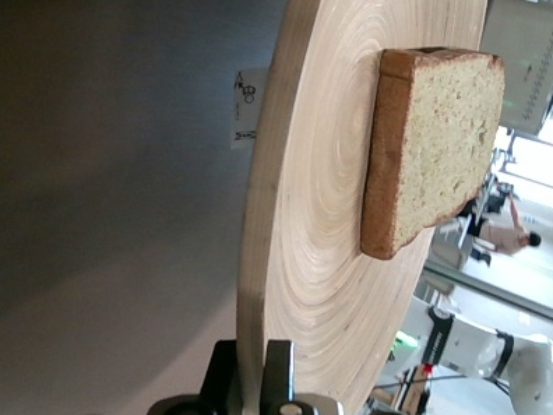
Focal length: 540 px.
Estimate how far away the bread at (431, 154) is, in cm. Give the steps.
Actual size ~ 9.4 cm
Edge pixels: (422, 230), (445, 50)
Size in pixels = sqrt((445 - 422)**2 + (230 - 50)**2) = 181 px
Distance = focal length * actual size / size in pixels = 540 * 9.4 / 181 = 28.0 cm
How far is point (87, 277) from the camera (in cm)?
21.7
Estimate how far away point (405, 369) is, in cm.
119.8
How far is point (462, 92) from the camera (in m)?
0.283
